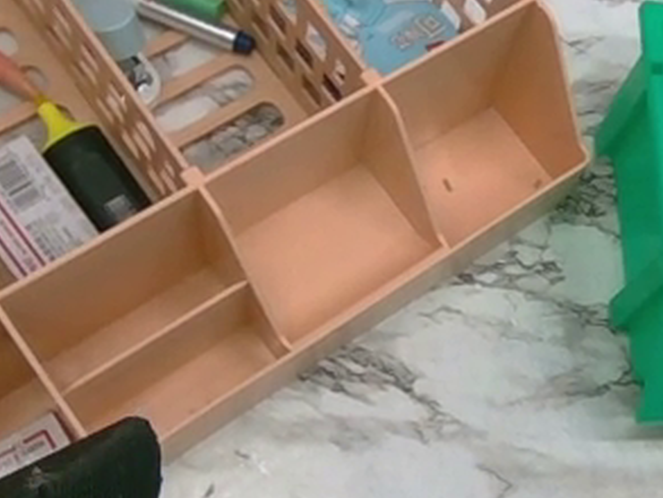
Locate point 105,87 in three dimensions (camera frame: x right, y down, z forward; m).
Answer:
(-0.088, -0.064, 0.418)

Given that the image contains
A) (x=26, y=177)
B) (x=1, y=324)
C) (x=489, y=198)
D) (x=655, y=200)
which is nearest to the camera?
(x=1, y=324)

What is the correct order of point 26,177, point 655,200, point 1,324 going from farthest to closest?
point 26,177 > point 655,200 > point 1,324

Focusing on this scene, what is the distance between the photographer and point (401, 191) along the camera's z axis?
1.392ft

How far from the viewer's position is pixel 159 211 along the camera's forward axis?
0.365 meters

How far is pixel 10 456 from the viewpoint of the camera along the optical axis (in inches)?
15.91

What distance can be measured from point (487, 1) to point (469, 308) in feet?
0.460

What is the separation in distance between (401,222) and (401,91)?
6.0 cm

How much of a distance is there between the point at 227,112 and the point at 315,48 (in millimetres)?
67

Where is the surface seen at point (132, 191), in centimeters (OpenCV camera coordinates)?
(-8.3, -2.4, 44.2)

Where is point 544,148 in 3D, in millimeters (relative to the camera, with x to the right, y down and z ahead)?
(103, -48, 466)

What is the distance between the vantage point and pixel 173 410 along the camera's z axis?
1.355 ft

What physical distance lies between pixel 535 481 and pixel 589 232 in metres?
0.126

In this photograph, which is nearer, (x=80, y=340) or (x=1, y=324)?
(x=1, y=324)

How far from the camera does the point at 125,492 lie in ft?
0.454

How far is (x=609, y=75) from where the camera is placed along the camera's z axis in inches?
19.84

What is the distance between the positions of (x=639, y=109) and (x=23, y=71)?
281 millimetres

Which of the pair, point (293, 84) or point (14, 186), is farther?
point (293, 84)

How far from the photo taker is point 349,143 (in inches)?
16.48

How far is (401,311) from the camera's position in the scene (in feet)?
1.474

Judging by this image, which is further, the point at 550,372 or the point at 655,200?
the point at 550,372

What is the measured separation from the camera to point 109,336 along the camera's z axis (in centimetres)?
42.1

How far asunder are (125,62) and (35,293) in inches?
5.35
